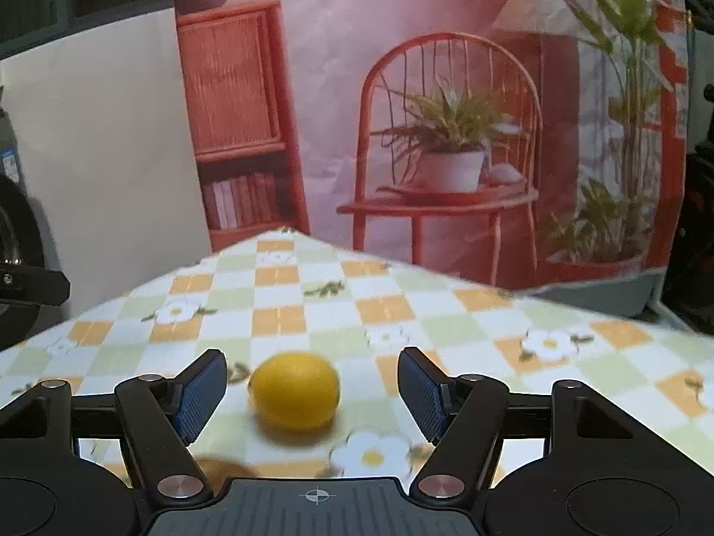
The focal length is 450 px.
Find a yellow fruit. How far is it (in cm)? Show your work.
Location: (294, 391)
Edge pixels: (249, 392), (339, 392)
Span in the image = 339 − 249 = 90 px
Real span ≈ 6.2 cm
Depth = focal length × real span / span in the image = 450 × 6.2 / 90 = 31.0 cm
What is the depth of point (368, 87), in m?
0.819
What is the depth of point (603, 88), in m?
0.810
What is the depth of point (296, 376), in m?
0.290
